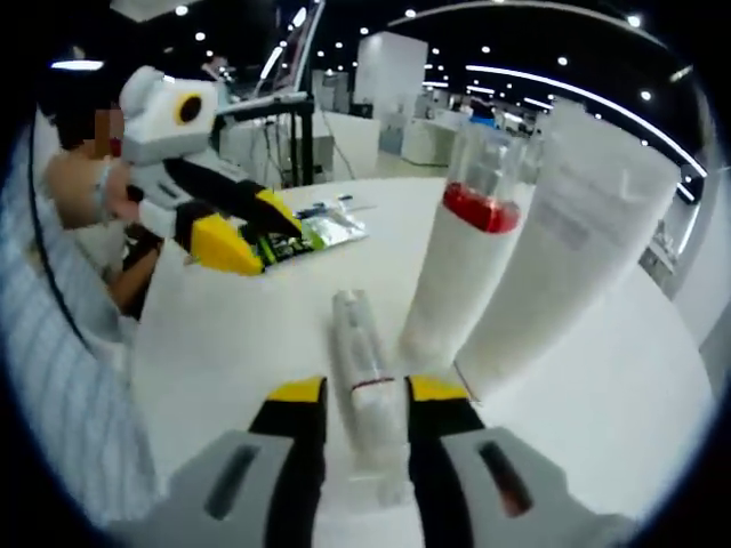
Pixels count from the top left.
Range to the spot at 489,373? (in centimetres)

11.1cm from the camera.

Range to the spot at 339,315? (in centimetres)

17.9cm from the camera.

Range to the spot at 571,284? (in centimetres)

6.4cm from the camera.

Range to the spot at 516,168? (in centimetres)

8.1cm from the camera.

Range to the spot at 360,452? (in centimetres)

12.3cm from the camera.

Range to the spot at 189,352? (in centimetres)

15.8cm from the camera.

